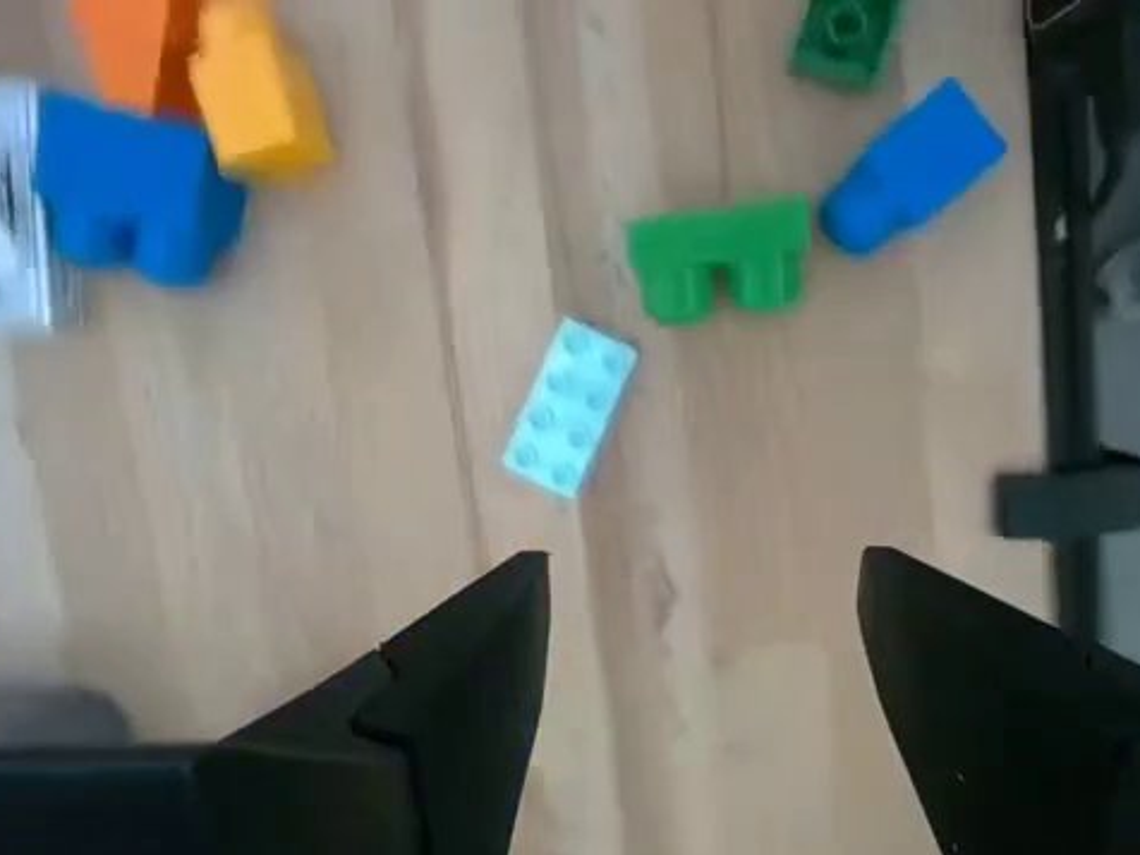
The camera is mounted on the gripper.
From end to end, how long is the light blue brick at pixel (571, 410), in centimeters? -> 6.7 centimeters.
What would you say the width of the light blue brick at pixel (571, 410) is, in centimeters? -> 3.4 centimeters.
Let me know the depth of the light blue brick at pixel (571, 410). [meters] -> 0.303 meters.
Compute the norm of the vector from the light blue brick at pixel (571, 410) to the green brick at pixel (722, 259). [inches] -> 3.2 inches.
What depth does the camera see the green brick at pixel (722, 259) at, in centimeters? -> 27.4 centimeters.
